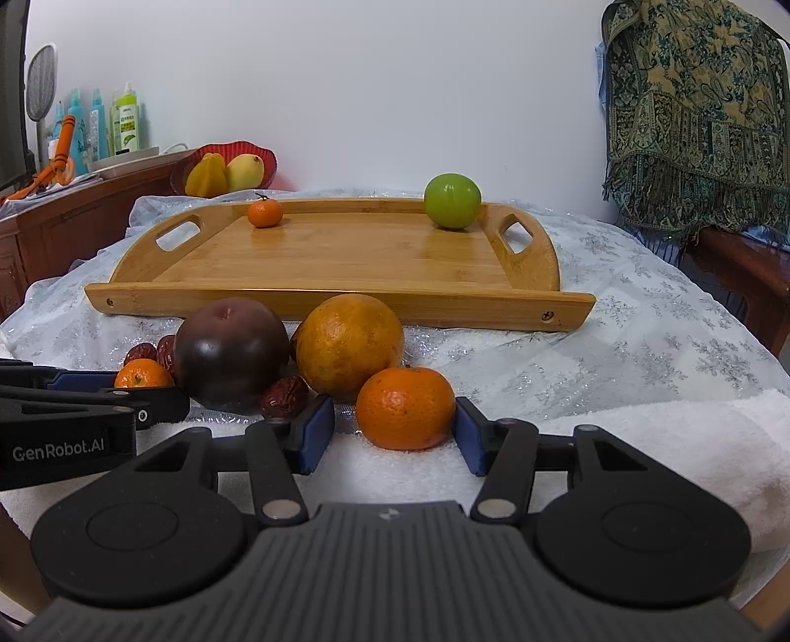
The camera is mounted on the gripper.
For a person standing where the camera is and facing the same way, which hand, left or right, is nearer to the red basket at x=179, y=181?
left
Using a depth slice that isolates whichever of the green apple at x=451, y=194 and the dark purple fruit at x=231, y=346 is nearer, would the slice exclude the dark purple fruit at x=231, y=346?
no
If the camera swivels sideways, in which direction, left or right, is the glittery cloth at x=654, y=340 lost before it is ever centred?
left
